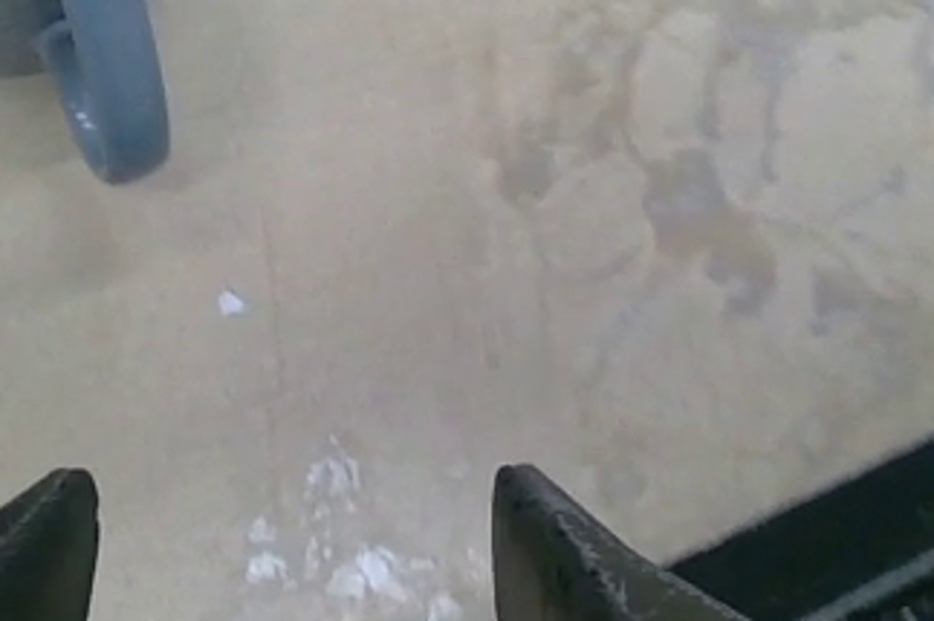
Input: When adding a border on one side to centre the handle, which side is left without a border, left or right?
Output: right
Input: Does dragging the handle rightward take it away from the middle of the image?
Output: no
